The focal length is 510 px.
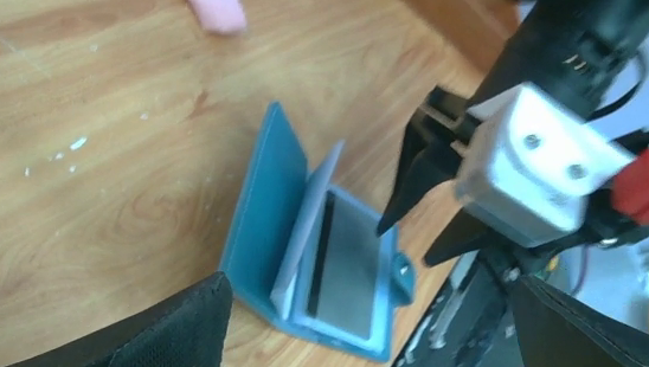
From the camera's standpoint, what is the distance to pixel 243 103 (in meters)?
0.326

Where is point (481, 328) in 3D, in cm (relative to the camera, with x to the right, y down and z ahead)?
(13.1, 12.1, 41.0)

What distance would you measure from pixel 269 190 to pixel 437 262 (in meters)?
0.125

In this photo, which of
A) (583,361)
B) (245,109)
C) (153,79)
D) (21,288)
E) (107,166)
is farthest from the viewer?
(245,109)

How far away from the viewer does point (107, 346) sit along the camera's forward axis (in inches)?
3.63

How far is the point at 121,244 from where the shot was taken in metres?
0.247

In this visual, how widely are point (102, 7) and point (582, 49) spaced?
24.4 cm

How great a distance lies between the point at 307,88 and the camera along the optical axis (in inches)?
14.56

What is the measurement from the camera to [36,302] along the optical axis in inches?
8.53

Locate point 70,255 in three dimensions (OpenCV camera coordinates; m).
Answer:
(-0.110, 0.032, 0.231)

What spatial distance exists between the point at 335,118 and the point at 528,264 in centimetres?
25.4

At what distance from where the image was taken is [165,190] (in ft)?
0.889

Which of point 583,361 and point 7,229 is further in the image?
point 7,229

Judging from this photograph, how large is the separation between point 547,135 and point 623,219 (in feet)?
0.134

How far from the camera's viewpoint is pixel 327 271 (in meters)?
0.306

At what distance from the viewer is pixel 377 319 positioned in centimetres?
32.3

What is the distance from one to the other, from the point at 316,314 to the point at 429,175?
0.336 ft

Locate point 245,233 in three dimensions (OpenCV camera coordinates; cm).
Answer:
(-3.5, 2.3, 23.9)

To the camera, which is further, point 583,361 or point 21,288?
point 21,288

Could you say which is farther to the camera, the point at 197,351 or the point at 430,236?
the point at 430,236

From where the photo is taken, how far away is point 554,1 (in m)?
0.233

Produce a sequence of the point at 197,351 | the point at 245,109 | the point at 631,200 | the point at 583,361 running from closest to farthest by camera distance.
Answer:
the point at 583,361, the point at 197,351, the point at 631,200, the point at 245,109

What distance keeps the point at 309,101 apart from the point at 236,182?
0.313ft
